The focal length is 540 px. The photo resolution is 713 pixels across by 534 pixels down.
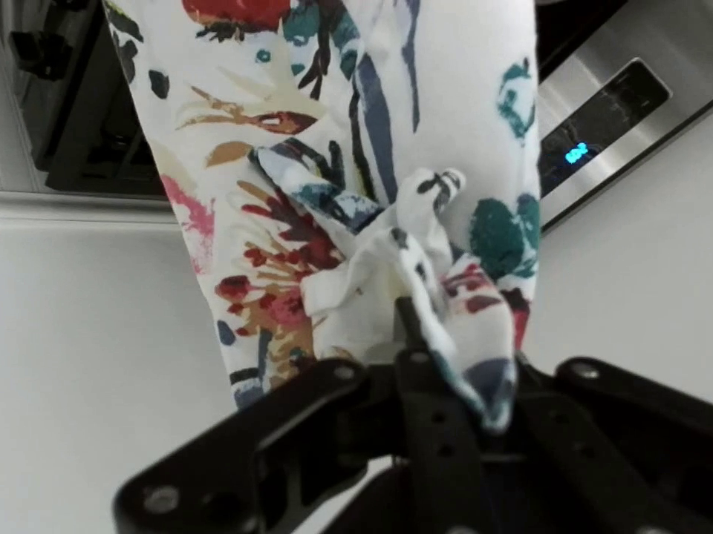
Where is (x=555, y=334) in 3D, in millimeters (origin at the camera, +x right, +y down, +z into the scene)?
(312, 108, 878)

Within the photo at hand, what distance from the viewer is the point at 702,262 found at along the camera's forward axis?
0.746 metres

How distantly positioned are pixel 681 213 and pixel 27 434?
842 mm

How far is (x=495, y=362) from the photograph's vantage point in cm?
12.6

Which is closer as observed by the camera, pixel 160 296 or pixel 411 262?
pixel 411 262

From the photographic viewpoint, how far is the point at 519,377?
0.121 m

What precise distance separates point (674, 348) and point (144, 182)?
0.757 metres

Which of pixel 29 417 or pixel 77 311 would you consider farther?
pixel 77 311

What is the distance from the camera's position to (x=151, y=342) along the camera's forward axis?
0.704 m

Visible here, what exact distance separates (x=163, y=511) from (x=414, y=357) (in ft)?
0.217

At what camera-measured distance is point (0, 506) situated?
504mm

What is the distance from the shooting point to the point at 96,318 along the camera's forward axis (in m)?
0.675

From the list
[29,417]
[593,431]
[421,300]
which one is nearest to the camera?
[593,431]

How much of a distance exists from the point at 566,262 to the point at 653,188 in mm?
157

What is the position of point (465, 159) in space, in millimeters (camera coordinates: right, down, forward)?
(31, -31, 158)

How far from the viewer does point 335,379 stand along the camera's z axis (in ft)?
0.380

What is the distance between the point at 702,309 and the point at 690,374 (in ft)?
0.299

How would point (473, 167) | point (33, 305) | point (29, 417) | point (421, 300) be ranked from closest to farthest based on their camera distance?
1. point (421, 300)
2. point (473, 167)
3. point (29, 417)
4. point (33, 305)

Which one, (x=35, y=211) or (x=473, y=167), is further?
(x=35, y=211)

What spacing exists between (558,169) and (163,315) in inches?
23.31

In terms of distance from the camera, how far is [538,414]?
99mm

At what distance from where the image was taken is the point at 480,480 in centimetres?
8.0

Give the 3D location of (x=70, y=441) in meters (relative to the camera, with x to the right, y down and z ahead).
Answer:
(-0.310, 0.190, 0.575)
